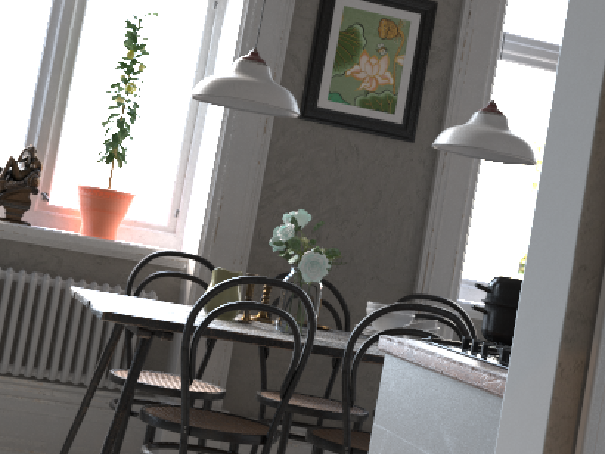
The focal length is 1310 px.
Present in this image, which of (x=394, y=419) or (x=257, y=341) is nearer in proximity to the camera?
(x=394, y=419)

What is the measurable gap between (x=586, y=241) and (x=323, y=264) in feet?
7.21

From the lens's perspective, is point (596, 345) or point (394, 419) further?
point (394, 419)

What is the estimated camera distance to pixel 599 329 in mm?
2067

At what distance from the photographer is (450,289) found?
5.63 meters

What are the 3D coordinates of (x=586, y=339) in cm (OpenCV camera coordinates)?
(45, 18, 209)

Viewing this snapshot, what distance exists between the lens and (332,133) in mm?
5496

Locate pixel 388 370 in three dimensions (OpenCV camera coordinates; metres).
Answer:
(0.19, 0.32, 2.95)

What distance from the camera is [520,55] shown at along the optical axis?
6.13 metres

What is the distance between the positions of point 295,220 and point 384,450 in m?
1.62

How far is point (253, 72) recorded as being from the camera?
436cm

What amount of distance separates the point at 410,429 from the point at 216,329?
1.35 meters

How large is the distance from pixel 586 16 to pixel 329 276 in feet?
11.1

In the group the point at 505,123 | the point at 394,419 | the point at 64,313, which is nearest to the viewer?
the point at 394,419

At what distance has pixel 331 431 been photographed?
4.35 m

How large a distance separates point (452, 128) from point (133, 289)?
5.39 ft

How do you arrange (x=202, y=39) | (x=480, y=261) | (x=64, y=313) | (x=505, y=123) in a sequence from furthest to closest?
(x=480, y=261) → (x=202, y=39) → (x=64, y=313) → (x=505, y=123)

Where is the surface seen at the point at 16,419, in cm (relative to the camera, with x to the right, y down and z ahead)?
(-116, 78, 539)

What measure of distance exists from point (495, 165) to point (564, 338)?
7.99 meters

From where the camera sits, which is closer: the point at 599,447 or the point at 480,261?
the point at 599,447

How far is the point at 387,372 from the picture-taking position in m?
2.95

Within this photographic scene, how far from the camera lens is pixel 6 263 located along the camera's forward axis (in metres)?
5.37

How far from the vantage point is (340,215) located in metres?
5.52
